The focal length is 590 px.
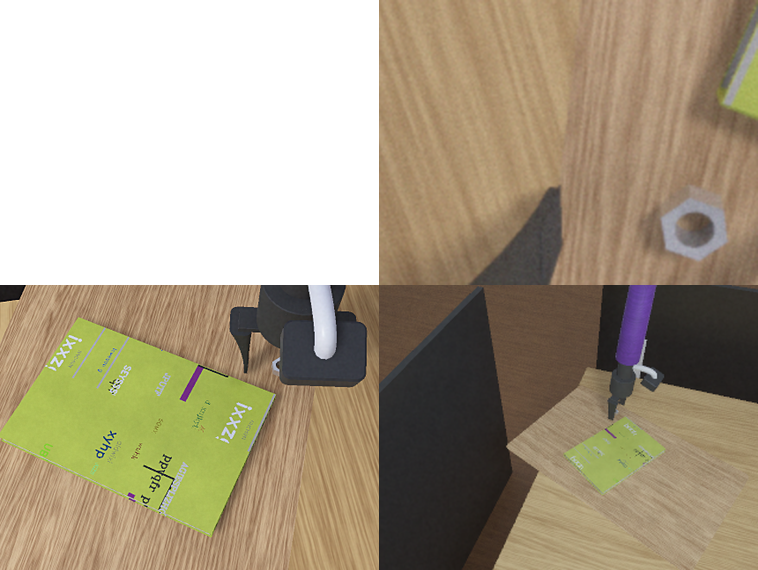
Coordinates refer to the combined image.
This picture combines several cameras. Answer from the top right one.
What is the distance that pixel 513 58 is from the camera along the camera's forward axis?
0.150 m

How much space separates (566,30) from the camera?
146 mm

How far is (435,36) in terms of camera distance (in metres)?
0.151

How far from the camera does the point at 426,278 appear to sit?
179 mm

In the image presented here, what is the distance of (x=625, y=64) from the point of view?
0.146 m

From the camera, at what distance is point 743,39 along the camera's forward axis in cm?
13.8

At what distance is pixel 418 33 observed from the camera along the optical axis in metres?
0.152

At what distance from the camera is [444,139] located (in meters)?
0.162

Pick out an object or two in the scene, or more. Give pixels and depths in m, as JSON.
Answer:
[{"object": "nut", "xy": [697, 237], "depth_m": 0.157}]

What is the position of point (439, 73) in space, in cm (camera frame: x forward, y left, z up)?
(15.5, 3.2, 1.8)

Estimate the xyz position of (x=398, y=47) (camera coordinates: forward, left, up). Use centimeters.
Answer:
(15.4, 4.2, 2.4)
